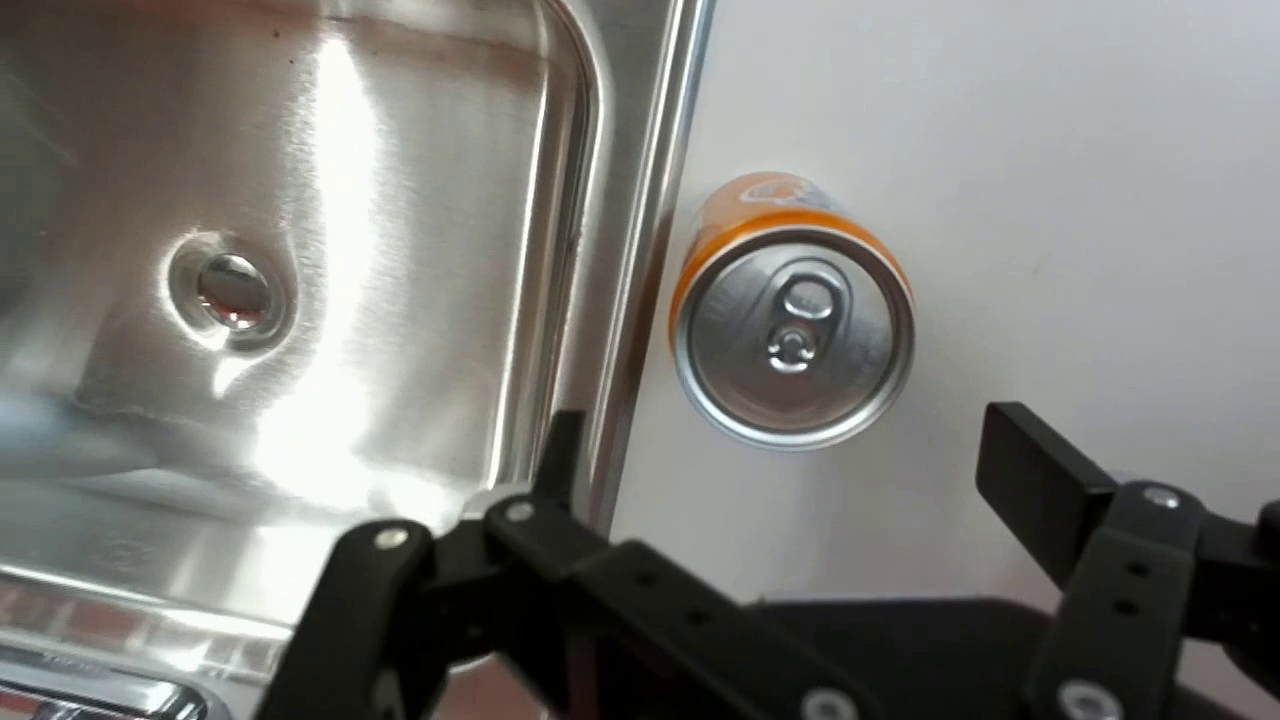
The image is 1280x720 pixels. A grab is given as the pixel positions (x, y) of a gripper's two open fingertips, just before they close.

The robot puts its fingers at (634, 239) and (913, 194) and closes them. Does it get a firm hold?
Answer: Yes

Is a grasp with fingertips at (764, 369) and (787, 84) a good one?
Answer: No

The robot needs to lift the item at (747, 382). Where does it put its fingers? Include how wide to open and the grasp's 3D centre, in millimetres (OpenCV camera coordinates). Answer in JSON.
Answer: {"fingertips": [[644, 345], [930, 264]], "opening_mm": 81, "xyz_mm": [38, -12, 202]}

